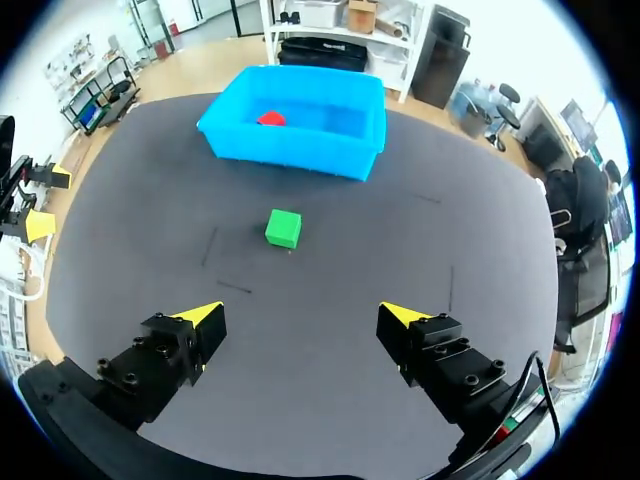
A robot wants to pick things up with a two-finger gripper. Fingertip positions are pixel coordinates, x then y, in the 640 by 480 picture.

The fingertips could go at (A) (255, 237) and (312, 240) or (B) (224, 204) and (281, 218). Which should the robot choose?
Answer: A

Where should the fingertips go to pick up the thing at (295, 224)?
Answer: [[263, 227], [308, 237]]

